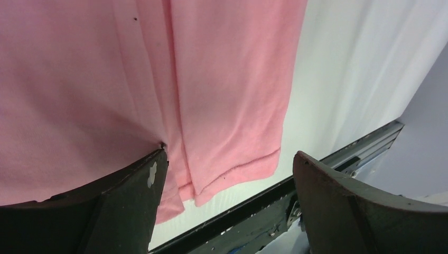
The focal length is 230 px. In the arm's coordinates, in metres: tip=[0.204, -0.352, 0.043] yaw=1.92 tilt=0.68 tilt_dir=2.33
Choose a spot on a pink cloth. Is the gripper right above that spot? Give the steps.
Pink cloth: at (131, 74)
Going straight down, the gripper lands at: (207, 137)
Gap right in the image ≈ -0.040 m
Gap up in the image ≈ 0.058 m
Image right, in the arm's axes = (cos(yaw), sin(yaw)) = (cos(1.92), sin(1.92)) = (-0.342, 0.940)
Image up, in the arm's axes = (-sin(yaw), cos(yaw)) = (-0.940, -0.342)
Move = gap right × image right + gap up × image up = -0.040 × (-0.342, 0.940) + 0.058 × (-0.940, -0.342) = (-0.041, -0.057) m
Target = tip + move = (0.204, -0.352) + (-0.041, -0.057) = (0.163, -0.409) m
Length of the move = √((-0.041)² + (-0.057)²) = 0.070 m
Lined up (within 0.02 m)? 0.070 ≥ 0.02, so no
